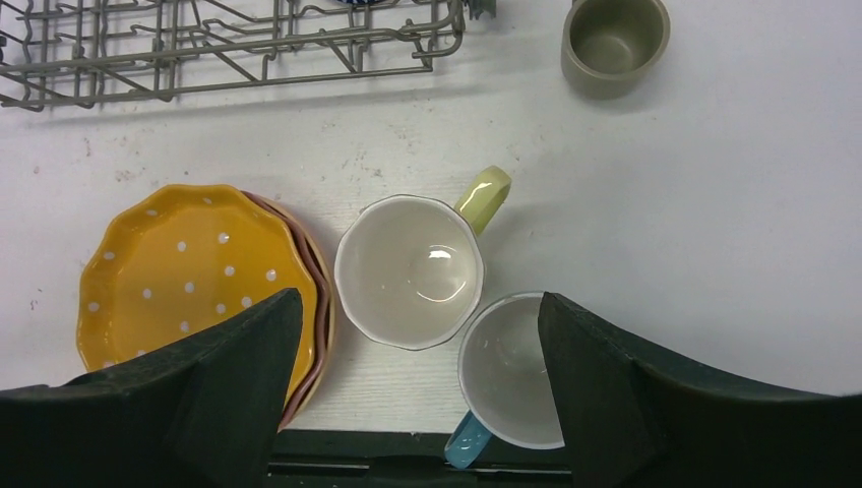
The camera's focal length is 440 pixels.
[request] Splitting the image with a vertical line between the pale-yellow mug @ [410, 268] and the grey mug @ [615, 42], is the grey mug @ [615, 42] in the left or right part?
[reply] right
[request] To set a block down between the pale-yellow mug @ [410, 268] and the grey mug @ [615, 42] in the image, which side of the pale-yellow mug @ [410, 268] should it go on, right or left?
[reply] right
